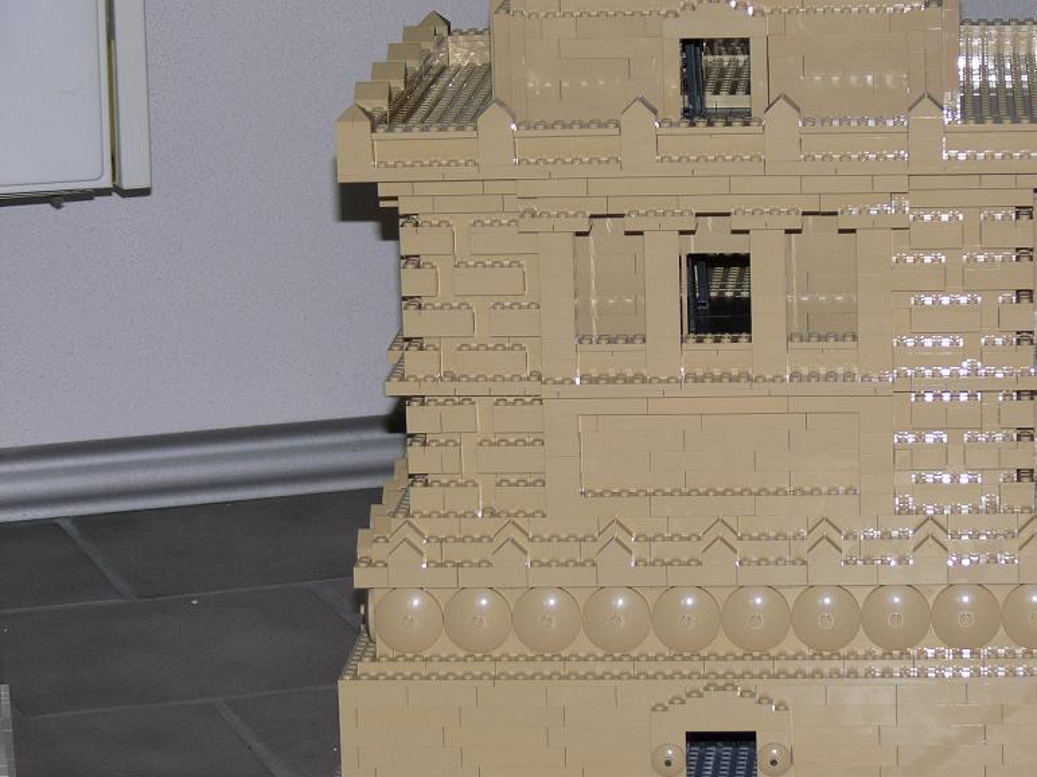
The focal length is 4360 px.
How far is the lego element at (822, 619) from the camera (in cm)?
200.3
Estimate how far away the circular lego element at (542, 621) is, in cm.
201.1
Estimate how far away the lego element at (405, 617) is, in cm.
201.5
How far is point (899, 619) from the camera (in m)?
1.996
